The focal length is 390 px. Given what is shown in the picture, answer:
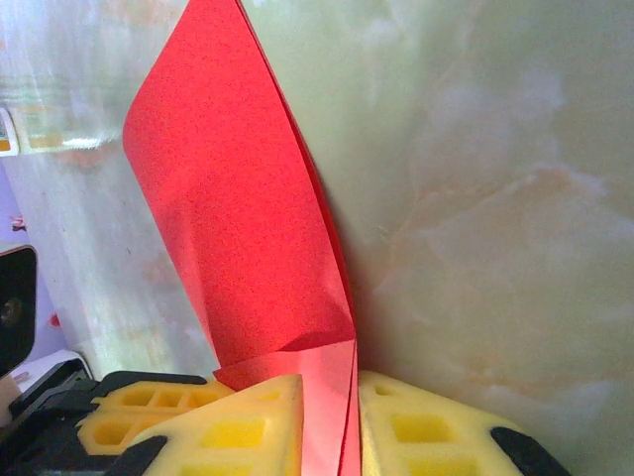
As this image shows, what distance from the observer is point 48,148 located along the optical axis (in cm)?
30.9

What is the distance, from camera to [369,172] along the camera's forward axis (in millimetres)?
80

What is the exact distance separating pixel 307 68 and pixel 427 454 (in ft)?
0.25

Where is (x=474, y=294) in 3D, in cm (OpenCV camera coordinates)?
(2.8, 1.0, 7.0)

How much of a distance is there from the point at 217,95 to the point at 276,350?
0.08 meters

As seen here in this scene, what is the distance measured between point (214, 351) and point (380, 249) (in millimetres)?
107

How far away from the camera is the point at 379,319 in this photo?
0.09 m

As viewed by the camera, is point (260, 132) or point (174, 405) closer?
point (260, 132)

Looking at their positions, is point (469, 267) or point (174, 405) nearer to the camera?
point (469, 267)

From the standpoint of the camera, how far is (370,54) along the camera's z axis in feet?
0.24

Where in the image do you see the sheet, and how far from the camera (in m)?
[239, 198], 0.114 m

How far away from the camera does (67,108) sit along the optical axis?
234mm

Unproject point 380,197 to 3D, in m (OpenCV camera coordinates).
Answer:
(0.013, -0.008, 0.080)

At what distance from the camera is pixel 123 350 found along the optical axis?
29.9cm

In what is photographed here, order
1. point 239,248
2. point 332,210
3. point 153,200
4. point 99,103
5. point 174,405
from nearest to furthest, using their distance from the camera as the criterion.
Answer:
1. point 332,210
2. point 239,248
3. point 174,405
4. point 153,200
5. point 99,103

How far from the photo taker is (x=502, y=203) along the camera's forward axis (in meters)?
0.06

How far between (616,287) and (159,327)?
0.21 meters

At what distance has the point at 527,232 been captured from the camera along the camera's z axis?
2.38 inches
